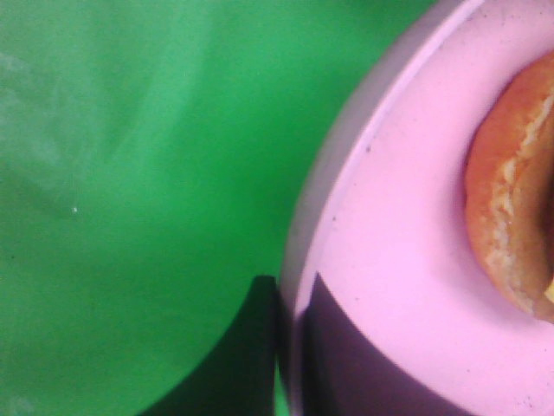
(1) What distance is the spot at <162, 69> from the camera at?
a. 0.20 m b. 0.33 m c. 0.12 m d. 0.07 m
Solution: a
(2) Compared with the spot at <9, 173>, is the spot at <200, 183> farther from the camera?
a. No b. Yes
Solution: b
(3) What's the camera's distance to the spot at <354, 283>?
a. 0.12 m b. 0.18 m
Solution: a
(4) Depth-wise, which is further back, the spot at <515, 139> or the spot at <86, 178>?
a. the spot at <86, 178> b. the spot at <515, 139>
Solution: a
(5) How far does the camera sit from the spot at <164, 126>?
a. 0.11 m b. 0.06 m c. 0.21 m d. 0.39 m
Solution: c
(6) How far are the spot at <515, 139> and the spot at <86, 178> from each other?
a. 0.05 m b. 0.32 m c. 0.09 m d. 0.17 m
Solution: d
